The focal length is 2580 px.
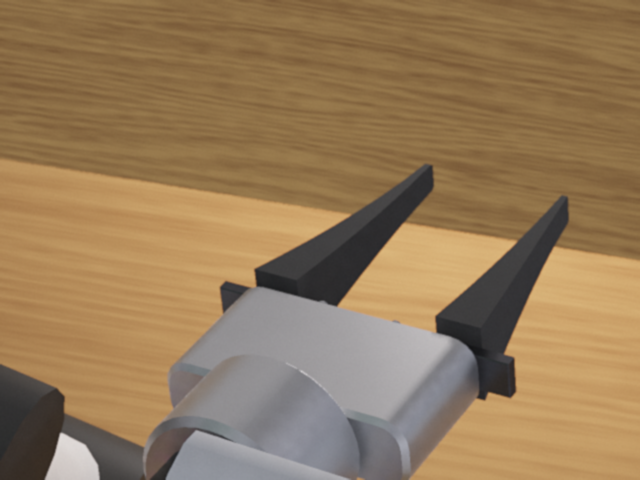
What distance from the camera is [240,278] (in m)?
1.45

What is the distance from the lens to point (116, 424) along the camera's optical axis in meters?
1.41

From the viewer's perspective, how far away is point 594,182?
7.451ft

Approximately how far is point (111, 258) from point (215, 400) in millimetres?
502

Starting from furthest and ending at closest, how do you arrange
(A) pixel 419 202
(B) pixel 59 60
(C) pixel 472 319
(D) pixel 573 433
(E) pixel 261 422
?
(B) pixel 59 60 → (D) pixel 573 433 → (A) pixel 419 202 → (C) pixel 472 319 → (E) pixel 261 422

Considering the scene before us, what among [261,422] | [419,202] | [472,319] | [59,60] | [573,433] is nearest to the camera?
[261,422]

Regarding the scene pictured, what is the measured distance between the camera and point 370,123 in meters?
2.30

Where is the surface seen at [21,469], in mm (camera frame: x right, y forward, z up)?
(-112, 969, -86)

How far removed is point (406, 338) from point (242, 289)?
8.7cm

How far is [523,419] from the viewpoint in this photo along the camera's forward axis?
141.4cm

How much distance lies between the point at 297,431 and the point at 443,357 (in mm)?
78

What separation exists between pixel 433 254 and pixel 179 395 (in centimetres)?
45.0

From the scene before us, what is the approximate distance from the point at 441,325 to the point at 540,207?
4.073ft

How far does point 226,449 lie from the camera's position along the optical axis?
30.08 inches

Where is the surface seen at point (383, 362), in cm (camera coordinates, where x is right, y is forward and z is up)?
(2.5, 100.8, -4.8)

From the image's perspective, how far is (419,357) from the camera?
1.01 meters

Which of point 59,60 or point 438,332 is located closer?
point 438,332

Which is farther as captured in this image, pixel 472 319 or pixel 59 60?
pixel 59 60

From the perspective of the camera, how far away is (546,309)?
4.735 feet

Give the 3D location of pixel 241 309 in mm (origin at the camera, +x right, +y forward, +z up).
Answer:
(-32, 1046, -28)

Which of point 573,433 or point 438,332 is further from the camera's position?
point 573,433

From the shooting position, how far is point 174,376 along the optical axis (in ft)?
3.36

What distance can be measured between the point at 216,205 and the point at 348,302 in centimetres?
9.7
